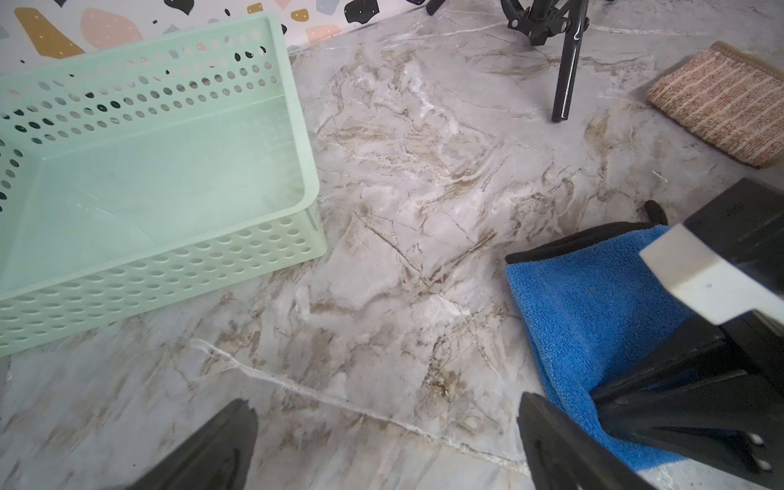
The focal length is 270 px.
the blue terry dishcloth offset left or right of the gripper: Right 16.3 cm
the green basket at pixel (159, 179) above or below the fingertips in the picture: Above
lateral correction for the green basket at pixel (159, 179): Left
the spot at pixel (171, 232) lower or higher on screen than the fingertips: Higher
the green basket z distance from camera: 29.9 cm
